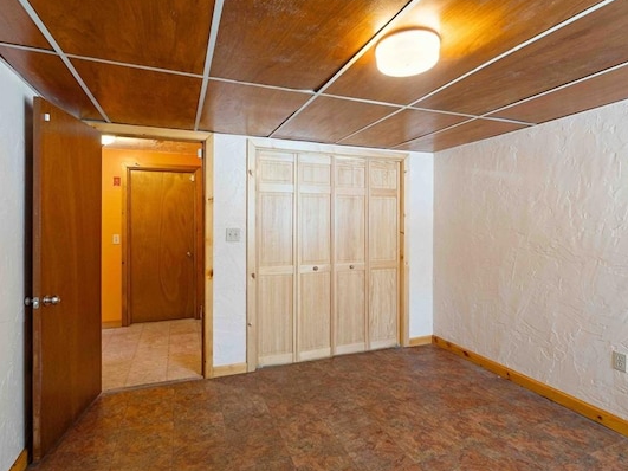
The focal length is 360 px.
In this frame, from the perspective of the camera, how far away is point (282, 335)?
3.36 metres

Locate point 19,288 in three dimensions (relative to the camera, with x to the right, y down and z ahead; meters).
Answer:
(-1.54, 0.28, 1.93)

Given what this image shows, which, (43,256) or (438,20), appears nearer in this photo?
(438,20)

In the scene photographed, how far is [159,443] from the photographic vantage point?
2159 millimetres

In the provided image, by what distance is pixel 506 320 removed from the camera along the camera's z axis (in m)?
3.03

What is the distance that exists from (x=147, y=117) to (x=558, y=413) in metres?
3.51

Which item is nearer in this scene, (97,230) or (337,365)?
(97,230)

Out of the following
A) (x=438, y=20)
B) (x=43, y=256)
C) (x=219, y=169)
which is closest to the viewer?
(x=438, y=20)

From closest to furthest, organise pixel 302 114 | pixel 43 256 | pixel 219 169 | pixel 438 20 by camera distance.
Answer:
pixel 438 20 < pixel 43 256 < pixel 302 114 < pixel 219 169

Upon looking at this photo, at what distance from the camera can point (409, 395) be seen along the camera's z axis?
2722mm

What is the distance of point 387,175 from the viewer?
371cm

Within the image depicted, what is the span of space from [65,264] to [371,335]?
8.84ft

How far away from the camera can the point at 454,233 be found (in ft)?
11.8

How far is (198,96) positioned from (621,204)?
8.74 feet

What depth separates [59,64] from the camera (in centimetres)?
171

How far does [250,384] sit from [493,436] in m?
1.77

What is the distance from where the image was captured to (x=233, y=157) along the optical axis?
3.12 meters

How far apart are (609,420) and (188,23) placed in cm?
320

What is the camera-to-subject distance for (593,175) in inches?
93.8

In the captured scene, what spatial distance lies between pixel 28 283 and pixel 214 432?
4.49 ft

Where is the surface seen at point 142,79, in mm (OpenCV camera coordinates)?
(-887, -806, 1898)

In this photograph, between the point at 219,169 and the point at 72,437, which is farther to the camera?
the point at 219,169

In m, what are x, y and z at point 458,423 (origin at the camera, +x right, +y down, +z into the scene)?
(0.94, 1.22, 2.35)
